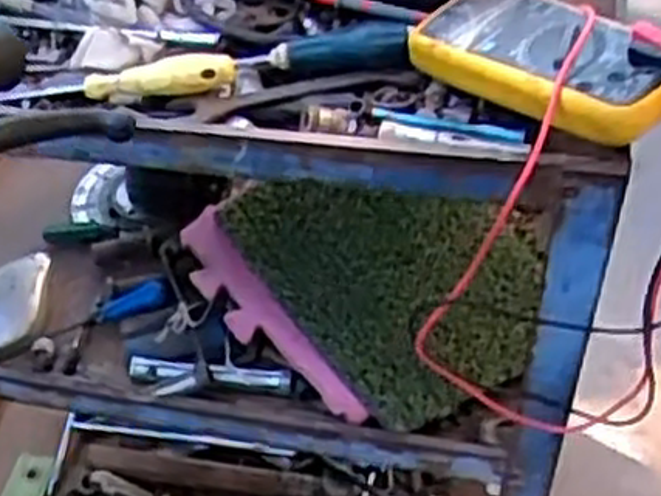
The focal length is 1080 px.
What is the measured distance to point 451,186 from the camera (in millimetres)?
702

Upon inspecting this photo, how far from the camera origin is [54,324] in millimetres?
1007

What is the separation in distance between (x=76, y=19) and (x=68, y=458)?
1.979ft

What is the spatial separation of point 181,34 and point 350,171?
0.604 ft

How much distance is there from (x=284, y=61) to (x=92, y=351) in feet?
1.229

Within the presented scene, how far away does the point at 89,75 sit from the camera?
0.754 meters

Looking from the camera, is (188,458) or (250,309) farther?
(188,458)

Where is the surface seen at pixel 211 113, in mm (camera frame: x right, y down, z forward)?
(-82, -92, 738)

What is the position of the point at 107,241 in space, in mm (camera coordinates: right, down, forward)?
(-225, -7, 1066)

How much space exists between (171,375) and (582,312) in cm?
38.0

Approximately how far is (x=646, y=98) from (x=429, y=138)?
133 millimetres

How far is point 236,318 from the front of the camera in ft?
3.182

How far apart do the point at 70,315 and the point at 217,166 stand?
38.3 centimetres

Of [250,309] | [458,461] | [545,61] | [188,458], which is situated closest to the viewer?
[545,61]

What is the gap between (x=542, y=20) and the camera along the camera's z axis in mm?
725

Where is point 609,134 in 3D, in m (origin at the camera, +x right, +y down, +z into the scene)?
(0.160, -0.067, 0.660)

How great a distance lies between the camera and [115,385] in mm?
946

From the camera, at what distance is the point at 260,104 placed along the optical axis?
745 mm

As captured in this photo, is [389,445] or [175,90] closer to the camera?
[175,90]

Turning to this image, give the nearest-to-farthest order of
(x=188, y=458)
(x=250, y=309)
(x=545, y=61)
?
(x=545, y=61)
(x=250, y=309)
(x=188, y=458)

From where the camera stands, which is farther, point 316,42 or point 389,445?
point 389,445

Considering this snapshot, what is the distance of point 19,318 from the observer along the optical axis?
986 mm

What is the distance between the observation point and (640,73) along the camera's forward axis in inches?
26.39
